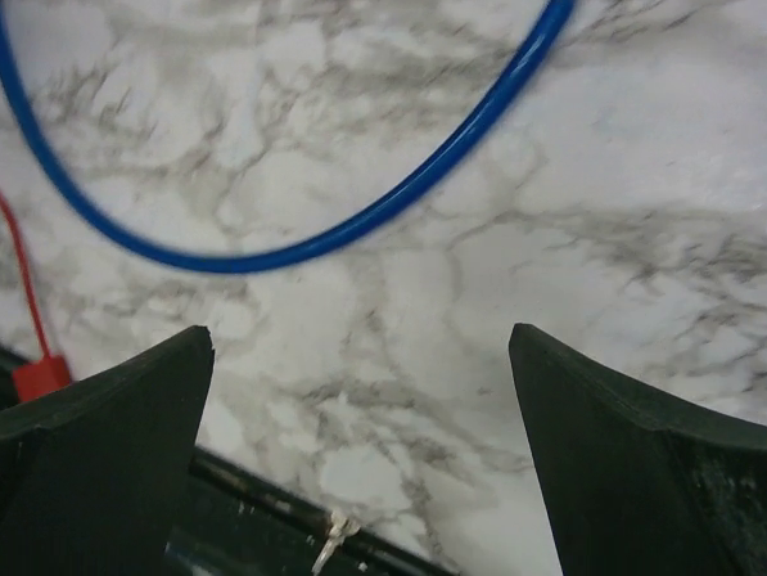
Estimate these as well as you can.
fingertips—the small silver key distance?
8.1 inches
